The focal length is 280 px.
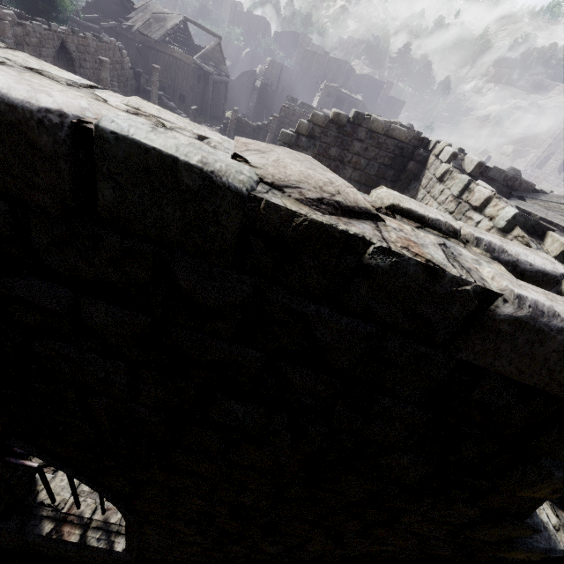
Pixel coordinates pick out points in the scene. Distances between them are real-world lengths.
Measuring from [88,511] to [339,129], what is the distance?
36.0 feet

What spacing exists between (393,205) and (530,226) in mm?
5306

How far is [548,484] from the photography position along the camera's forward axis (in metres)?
1.61

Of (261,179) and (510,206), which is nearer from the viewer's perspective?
(261,179)

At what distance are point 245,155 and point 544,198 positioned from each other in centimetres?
1264

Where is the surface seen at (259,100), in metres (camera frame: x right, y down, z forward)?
(-3.15, -25.49, 39.50)

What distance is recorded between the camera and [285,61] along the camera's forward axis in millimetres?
70750

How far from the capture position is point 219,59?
3531 cm

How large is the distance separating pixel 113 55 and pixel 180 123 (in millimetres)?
28542

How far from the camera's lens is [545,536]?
227 cm

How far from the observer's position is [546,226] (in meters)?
4.98

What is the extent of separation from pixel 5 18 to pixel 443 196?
66.7ft

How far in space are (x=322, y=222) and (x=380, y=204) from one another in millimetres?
632

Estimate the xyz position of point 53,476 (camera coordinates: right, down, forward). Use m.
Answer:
(-3.67, 3.12, 4.53)

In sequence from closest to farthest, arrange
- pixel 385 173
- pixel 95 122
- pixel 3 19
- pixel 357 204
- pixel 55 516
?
pixel 95 122, pixel 357 204, pixel 55 516, pixel 385 173, pixel 3 19

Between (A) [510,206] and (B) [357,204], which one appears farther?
(A) [510,206]

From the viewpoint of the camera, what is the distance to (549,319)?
106cm

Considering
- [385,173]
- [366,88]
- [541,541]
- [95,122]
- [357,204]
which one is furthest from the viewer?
[366,88]

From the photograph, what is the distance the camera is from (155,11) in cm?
3177

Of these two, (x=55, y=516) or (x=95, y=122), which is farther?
(x=55, y=516)

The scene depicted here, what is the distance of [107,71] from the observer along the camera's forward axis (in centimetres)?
1750

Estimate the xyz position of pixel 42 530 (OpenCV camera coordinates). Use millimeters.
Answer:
(-3434, 3573, 4047)

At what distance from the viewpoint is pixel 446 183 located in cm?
749
